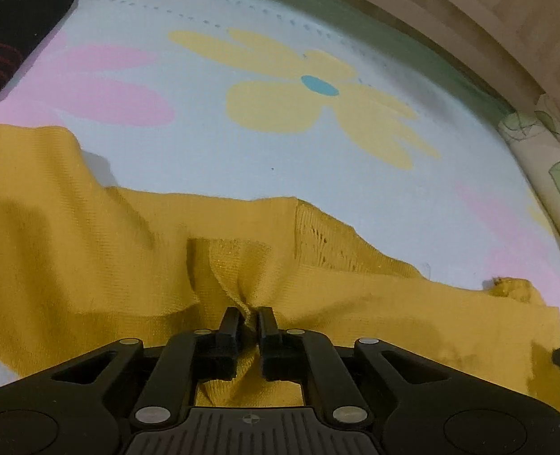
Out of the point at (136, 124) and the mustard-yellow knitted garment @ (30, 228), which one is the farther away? The point at (136, 124).
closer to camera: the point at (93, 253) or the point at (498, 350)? The point at (93, 253).
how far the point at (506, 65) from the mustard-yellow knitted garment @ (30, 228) 120.0 cm.
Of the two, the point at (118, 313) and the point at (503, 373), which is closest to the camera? The point at (118, 313).
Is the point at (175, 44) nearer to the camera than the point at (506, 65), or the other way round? The point at (175, 44).
